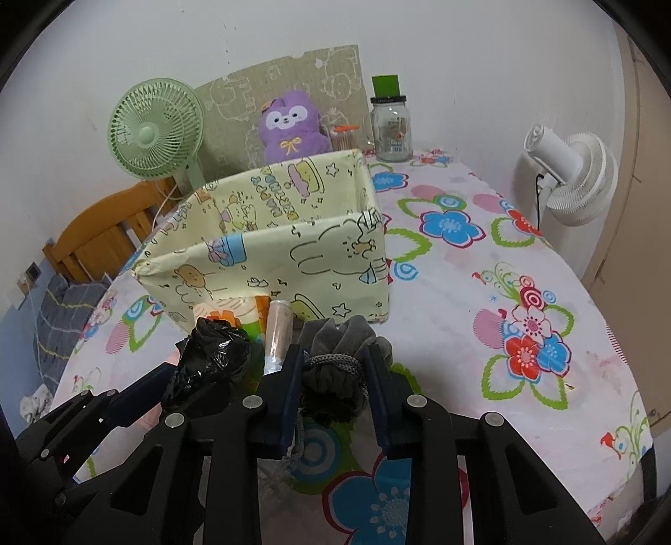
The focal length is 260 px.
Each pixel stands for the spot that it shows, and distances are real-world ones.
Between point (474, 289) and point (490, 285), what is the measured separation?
0.018 meters

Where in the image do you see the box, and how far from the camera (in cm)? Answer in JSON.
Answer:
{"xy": [294, 260], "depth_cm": 15.7}

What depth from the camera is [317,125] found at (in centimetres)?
46.9

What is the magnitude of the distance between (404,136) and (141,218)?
787 mm

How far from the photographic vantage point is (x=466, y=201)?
32.3 cm

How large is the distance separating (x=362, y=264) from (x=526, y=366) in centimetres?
14.7

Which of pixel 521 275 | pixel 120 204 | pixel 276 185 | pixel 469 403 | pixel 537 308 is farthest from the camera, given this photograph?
pixel 120 204

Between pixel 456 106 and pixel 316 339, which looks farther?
pixel 456 106

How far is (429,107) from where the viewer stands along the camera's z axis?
0.498 metres

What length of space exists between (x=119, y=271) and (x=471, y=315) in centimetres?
112.8

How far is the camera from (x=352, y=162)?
0.250 meters

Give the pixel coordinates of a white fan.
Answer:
(575, 176)

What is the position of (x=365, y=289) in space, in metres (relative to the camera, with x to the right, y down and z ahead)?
(0.022, 0.001, 0.176)

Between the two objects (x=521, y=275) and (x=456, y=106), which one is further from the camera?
(x=456, y=106)

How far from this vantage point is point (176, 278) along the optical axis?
16.7cm

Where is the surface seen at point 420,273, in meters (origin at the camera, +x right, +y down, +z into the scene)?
(0.083, -0.013, 0.237)

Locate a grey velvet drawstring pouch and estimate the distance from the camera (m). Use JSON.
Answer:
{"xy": [334, 369], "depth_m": 0.117}

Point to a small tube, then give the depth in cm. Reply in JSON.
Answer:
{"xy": [279, 331], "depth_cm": 14.6}

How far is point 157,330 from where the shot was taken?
0.250 m

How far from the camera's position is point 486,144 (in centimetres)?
54.8

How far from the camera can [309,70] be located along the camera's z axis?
441mm
